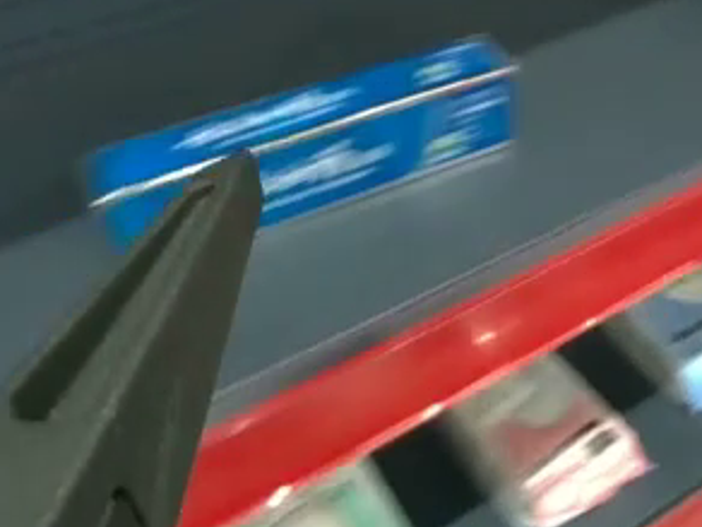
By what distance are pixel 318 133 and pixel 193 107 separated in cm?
15.4

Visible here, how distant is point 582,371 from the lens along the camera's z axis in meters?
0.762

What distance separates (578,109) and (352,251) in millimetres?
145

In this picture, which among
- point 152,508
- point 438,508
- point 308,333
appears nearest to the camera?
point 152,508

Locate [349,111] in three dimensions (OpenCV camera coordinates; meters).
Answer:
(0.001, -0.065, 0.344)

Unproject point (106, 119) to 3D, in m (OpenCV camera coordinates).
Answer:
(-0.130, -0.080, 0.463)

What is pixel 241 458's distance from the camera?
31.2 cm

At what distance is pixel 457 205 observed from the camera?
0.360 metres

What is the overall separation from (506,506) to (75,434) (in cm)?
64.3

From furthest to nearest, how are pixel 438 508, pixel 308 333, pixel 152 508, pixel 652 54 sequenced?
1. pixel 438 508
2. pixel 652 54
3. pixel 308 333
4. pixel 152 508

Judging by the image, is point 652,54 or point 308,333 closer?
point 308,333

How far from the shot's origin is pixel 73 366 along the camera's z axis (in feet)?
0.320

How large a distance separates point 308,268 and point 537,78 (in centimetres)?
17.4

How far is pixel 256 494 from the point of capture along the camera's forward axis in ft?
1.048

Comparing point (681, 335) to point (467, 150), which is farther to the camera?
point (681, 335)

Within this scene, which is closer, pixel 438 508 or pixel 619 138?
pixel 619 138

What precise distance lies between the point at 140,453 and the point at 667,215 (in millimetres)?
298

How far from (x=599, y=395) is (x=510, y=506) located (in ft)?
0.481

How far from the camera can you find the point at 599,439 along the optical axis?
67.2cm

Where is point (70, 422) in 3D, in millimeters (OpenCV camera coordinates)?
(-28, 16, 88)

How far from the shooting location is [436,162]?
1.223 feet

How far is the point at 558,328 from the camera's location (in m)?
0.340

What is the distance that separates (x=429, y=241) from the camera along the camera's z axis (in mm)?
346
